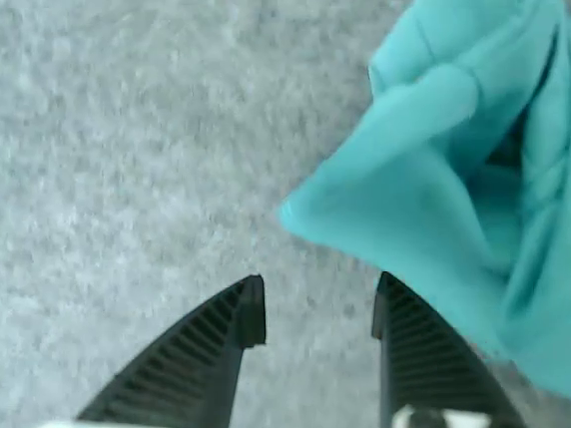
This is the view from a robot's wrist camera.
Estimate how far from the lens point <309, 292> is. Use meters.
0.193 m

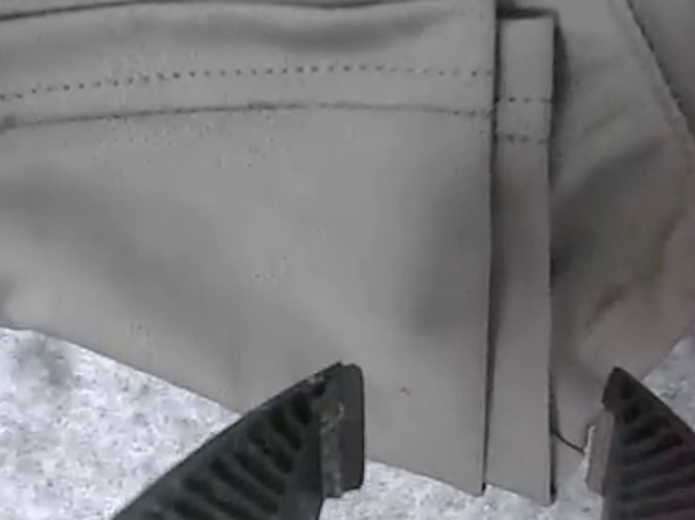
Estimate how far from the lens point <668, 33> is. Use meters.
0.120 m

